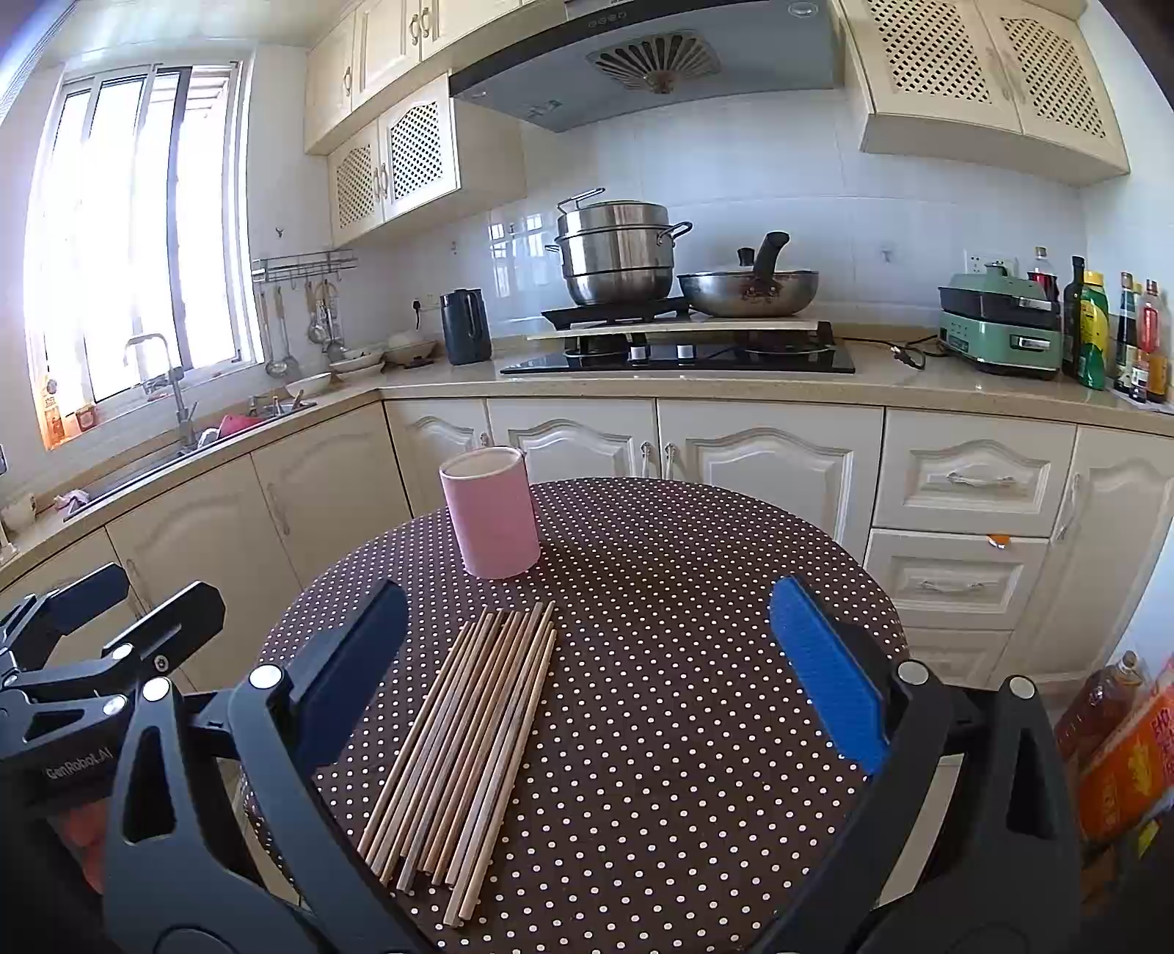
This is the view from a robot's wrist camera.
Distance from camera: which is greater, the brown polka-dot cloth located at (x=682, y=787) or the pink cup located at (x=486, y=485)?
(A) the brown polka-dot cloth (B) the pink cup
B

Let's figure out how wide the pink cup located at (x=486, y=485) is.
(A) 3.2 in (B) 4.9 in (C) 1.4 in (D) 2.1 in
A

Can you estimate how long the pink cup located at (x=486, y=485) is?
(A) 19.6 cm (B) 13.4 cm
B

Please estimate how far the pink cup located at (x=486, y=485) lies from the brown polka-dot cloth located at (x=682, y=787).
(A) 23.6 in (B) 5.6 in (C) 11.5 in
C

